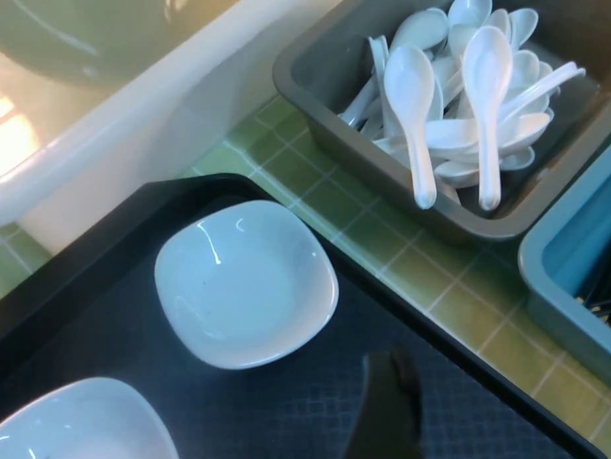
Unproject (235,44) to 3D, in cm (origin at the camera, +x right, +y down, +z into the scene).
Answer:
(-5.0, -13.2, 43.1)

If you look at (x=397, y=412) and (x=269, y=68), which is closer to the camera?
(x=397, y=412)

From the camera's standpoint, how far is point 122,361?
45.3cm

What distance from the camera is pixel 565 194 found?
428 millimetres

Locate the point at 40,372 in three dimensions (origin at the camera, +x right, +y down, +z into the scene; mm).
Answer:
(-196, 106, 446)

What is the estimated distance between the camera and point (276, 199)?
0.520m

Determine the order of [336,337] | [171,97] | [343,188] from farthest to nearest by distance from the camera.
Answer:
[343,188]
[336,337]
[171,97]

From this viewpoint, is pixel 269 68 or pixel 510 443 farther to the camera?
pixel 269 68

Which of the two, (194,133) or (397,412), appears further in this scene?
(194,133)

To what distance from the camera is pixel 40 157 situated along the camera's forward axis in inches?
14.36

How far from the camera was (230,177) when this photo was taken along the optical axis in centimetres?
51.6

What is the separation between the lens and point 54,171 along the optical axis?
0.362 metres

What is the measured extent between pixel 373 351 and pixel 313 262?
0.270ft

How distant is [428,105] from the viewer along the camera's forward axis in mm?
490

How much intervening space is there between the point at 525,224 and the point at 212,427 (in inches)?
10.35

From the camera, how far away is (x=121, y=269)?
1.566 ft

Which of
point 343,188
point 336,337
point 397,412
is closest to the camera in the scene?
point 397,412

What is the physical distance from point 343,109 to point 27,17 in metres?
0.303

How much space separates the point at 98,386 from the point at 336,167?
271 mm

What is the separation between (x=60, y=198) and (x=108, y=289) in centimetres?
9.8

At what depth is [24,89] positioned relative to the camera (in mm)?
582

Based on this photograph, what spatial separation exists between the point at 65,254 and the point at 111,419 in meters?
0.130

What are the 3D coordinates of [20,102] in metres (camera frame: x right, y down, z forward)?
(-0.268, -0.120, 0.574)
